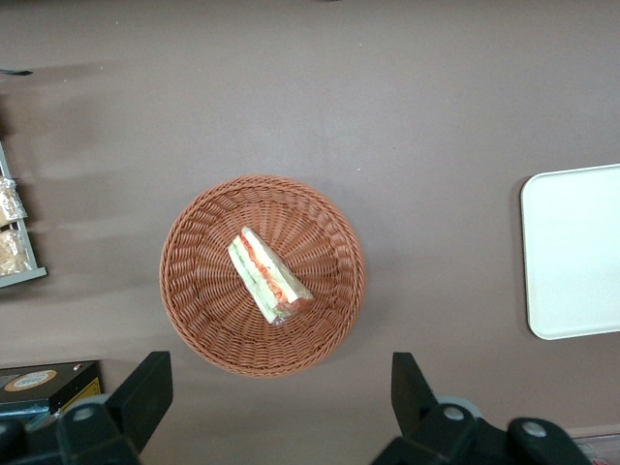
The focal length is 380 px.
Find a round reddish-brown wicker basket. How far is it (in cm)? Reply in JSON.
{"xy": [193, 291], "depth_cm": 57.6}
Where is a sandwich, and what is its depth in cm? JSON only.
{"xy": [269, 275], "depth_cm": 49.1}
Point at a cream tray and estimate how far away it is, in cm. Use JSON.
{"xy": [572, 252], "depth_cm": 58.8}
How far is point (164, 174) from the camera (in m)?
0.57
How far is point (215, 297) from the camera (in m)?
0.58
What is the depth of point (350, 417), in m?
0.62
